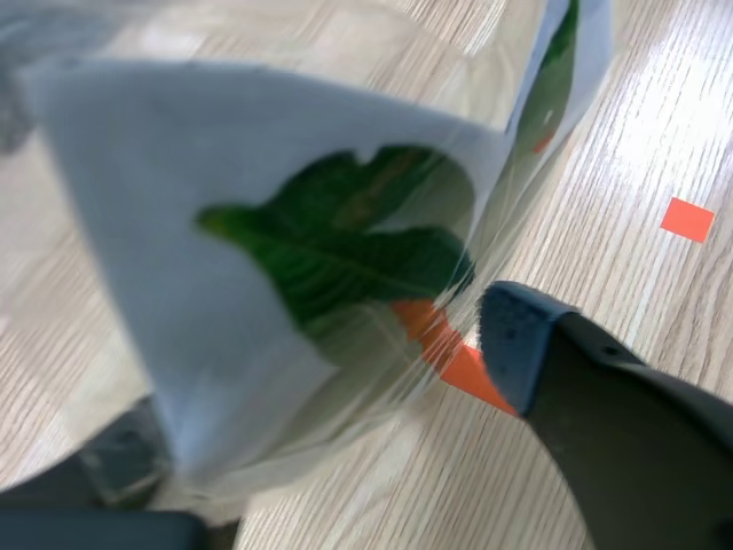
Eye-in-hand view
point (669, 305) distance to camera: 0.210 m
direct distance point (373, 531)–point (119, 53): 0.374 m
estimated depth of point (50, 250): 0.295 m
